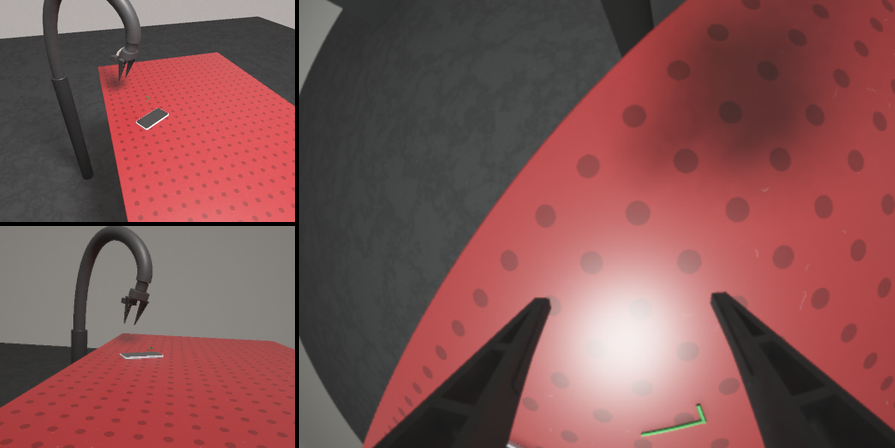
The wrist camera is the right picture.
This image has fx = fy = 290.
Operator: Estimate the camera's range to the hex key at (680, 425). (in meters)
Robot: Estimated at 0.170m.
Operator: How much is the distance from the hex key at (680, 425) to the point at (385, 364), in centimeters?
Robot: It comes to 240.4cm.
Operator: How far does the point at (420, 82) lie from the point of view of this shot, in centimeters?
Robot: Close to 136.6cm.
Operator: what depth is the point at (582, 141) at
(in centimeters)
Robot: It's roughly 17.9cm from the lens.
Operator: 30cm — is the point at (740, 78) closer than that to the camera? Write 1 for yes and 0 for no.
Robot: 1
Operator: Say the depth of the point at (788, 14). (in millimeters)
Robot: It's 136mm away.
